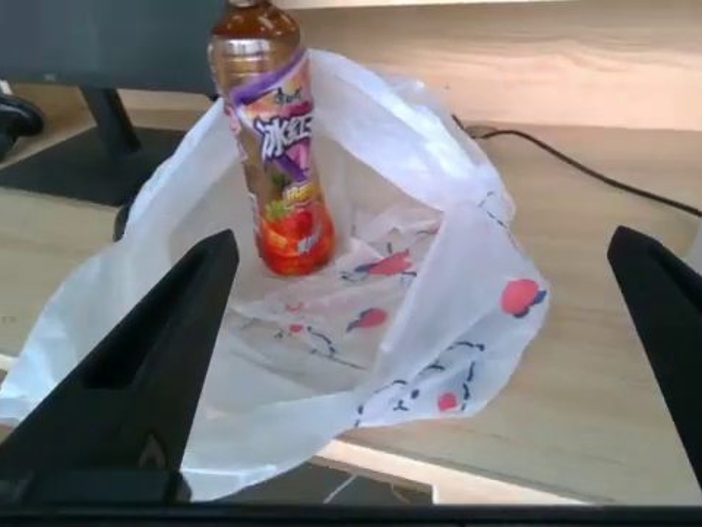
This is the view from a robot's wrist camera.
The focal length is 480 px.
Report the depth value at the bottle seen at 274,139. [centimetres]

32

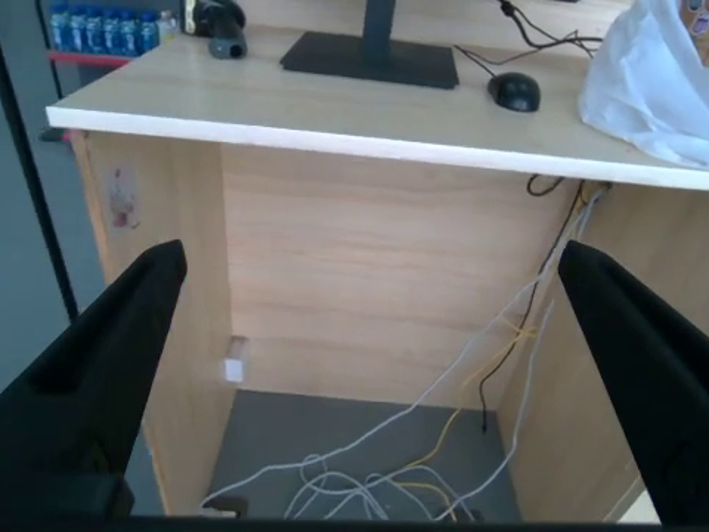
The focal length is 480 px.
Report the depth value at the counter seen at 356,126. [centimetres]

47

